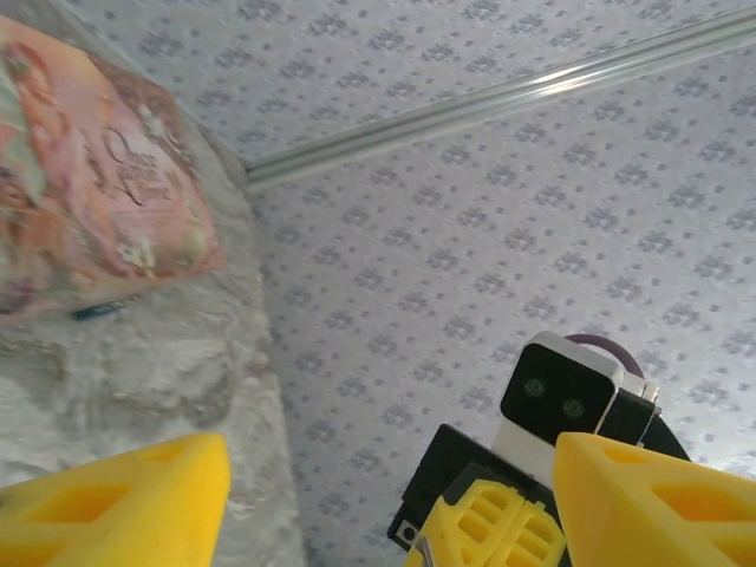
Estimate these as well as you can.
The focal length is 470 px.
**Give a pixel on a pink box, and its distance along the optical axis in centimeters. Answer "n/a" if you can't see it.**
[83, 177], 30.6 cm

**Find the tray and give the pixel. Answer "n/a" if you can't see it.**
n/a

